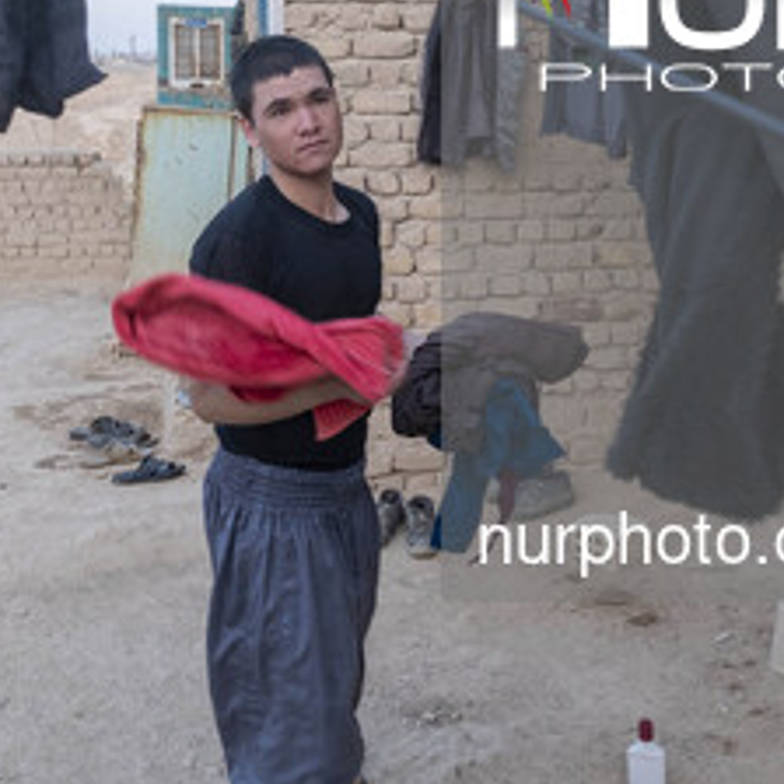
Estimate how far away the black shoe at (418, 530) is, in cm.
518.0
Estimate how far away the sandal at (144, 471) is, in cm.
605.1
